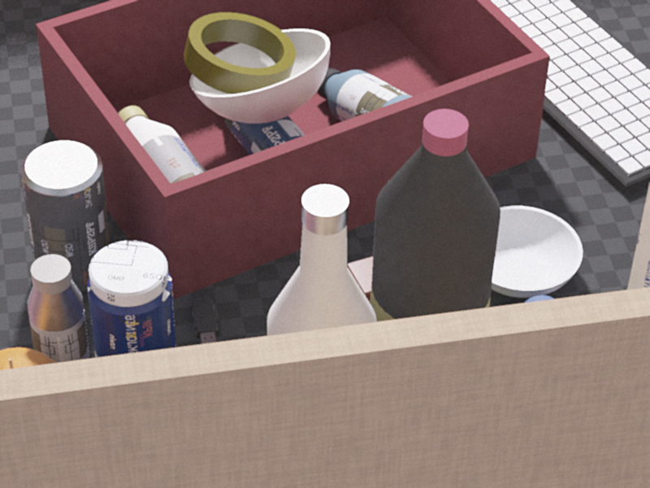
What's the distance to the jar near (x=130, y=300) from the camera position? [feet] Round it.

Depth: 4 feet.

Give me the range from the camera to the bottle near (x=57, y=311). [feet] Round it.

Looks like 4 feet.

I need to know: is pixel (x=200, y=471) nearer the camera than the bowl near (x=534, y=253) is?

yes

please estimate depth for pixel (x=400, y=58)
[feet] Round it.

Estimated at 6 feet.

